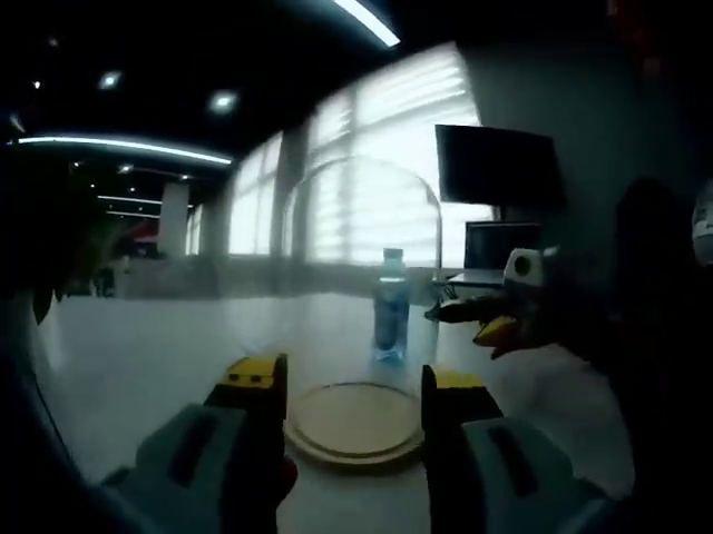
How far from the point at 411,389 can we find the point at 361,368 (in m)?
0.111

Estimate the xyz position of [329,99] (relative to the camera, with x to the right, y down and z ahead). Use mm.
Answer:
(-355, -1734, 2106)

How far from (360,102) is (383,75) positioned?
363 mm

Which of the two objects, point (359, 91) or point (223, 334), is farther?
point (359, 91)

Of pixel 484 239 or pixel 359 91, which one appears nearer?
pixel 484 239

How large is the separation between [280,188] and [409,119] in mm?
1683

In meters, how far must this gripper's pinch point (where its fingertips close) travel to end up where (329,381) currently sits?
0.261

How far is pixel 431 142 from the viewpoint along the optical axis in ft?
4.613

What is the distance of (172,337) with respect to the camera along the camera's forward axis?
400mm

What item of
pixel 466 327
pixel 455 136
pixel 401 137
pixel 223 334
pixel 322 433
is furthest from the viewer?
pixel 401 137

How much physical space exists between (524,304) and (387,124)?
179.5 centimetres

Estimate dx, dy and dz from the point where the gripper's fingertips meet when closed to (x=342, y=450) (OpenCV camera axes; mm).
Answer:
(-15, 122, 38)

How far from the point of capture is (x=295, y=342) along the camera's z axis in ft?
1.729

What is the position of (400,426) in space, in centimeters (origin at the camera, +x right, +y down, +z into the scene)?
(4.0, 17.5, 20.0)

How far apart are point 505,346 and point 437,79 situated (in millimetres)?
1906

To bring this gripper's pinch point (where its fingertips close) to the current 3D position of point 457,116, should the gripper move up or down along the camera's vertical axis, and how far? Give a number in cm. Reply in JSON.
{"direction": "up", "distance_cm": 101.4}

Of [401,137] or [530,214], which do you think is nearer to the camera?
[530,214]

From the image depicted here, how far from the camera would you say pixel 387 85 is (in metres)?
1.638

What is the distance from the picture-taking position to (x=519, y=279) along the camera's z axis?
0.267 metres

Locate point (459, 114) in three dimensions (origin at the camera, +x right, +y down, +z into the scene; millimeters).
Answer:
(654, -980, 1264)

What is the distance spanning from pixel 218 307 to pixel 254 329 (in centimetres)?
34.5

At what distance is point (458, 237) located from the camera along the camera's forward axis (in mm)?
1325

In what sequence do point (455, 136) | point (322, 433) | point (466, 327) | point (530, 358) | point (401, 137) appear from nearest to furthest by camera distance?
point (322, 433), point (530, 358), point (466, 327), point (455, 136), point (401, 137)

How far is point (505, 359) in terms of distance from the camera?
0.377 meters

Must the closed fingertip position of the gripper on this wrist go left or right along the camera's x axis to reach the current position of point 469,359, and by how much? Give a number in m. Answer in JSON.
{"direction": "right", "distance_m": 0.217}

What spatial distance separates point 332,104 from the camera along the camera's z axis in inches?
81.50

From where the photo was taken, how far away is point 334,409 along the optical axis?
232 mm
